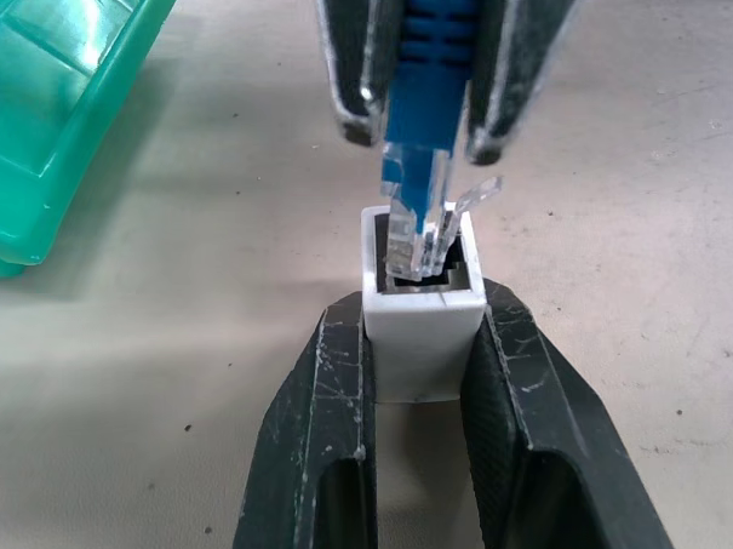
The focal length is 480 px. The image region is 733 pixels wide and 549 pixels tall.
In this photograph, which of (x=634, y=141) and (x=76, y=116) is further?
(x=634, y=141)

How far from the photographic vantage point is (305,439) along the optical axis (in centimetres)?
6.1

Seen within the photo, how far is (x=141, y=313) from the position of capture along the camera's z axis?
0.104m

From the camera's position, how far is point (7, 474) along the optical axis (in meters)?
0.086

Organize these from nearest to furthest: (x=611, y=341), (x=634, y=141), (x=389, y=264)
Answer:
1. (x=389, y=264)
2. (x=611, y=341)
3. (x=634, y=141)

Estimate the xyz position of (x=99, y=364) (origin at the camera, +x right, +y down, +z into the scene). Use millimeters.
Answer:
(-55, 18, 98)

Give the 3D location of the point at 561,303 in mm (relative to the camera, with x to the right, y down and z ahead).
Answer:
(40, 6, 99)

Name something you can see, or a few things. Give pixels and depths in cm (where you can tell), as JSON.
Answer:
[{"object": "bin", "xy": [53, 118], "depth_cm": 10.1}, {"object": "boxy white coupler", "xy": [422, 315], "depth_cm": 7.2}, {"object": "blue cable", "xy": [428, 56]}]

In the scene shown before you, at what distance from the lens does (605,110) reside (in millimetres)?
132

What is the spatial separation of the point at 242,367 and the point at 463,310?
0.155ft

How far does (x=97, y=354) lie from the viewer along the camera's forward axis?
0.325 ft

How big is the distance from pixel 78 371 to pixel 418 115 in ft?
0.281

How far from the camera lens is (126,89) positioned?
123 millimetres

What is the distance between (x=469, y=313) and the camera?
73mm

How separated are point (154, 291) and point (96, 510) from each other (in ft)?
0.147

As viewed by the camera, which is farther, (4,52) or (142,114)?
(142,114)

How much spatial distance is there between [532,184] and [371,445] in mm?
82

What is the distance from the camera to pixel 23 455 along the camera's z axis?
0.088 meters
